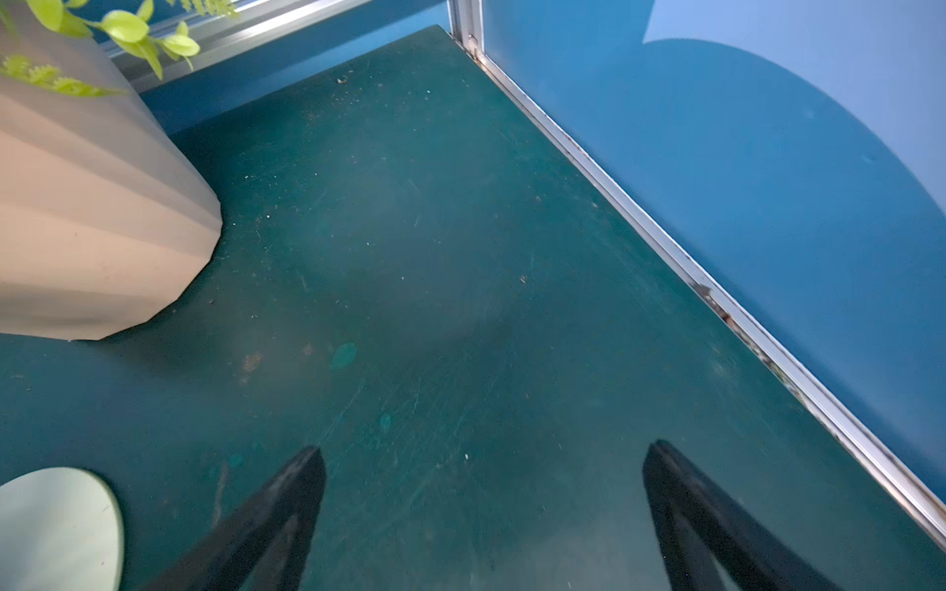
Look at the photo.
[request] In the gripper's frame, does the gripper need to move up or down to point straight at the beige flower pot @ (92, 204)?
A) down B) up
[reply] B)
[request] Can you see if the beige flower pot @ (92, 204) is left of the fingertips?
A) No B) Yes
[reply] B)
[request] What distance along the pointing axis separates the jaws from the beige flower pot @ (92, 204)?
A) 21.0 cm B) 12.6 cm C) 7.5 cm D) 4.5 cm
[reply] B)
